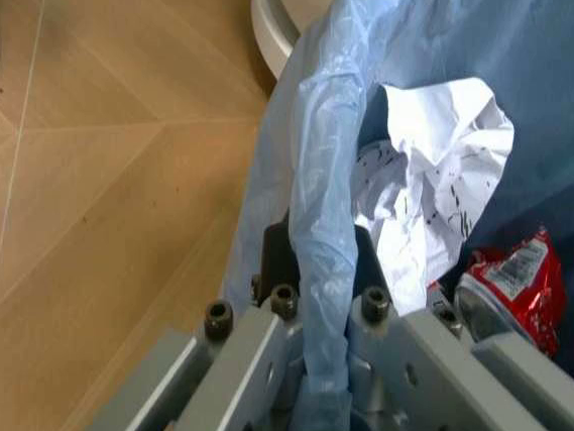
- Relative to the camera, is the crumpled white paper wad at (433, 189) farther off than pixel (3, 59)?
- nope
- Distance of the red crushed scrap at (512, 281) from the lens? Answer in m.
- The depth is 0.181 meters.
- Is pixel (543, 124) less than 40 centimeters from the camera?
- yep
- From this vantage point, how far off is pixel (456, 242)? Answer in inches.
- 7.7 inches, roughly.
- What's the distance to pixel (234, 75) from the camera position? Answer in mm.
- Approximately 551 millimeters.
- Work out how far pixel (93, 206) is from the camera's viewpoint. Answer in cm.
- Roughly 44.2 centimeters from the viewpoint.
